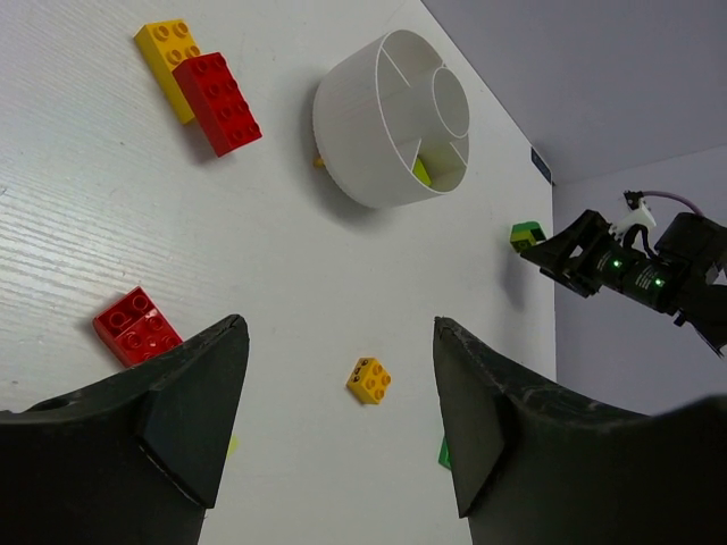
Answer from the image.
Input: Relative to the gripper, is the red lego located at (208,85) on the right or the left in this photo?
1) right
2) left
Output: 2
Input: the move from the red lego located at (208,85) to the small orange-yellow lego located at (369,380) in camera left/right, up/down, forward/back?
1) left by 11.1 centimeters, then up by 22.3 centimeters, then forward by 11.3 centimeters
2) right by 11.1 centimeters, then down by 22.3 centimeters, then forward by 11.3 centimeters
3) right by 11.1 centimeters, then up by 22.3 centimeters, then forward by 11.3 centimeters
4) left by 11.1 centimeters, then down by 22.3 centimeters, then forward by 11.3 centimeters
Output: 2
